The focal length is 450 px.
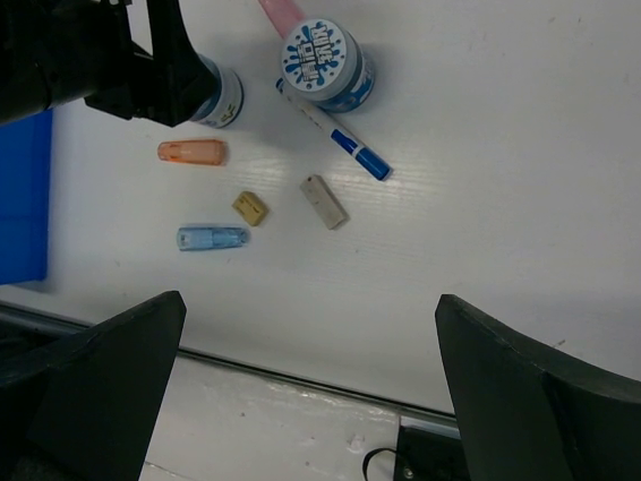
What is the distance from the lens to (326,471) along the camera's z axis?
17.64 inches

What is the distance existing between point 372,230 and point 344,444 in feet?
0.704

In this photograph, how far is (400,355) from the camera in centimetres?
41.5

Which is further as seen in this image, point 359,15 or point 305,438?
point 305,438

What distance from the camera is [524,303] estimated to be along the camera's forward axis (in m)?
0.371

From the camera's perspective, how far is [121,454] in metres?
0.107

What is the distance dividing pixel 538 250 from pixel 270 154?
0.878 feet

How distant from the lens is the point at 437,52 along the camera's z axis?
15.23 inches

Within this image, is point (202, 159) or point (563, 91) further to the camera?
point (202, 159)

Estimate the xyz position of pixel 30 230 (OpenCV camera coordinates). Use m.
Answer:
(-0.374, -0.013, 0.571)

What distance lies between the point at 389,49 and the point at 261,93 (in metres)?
0.136

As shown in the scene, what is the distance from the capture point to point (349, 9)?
41.6 centimetres

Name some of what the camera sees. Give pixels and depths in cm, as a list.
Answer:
- dark rail [291, 374]: 46.3 cm

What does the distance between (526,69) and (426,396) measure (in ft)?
0.975

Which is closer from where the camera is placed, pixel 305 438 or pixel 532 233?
pixel 532 233

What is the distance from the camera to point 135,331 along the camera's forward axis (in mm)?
114

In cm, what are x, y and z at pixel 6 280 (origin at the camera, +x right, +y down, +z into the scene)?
(-39.1, 4.9, 55.0)

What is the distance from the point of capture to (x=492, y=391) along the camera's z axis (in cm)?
9.8
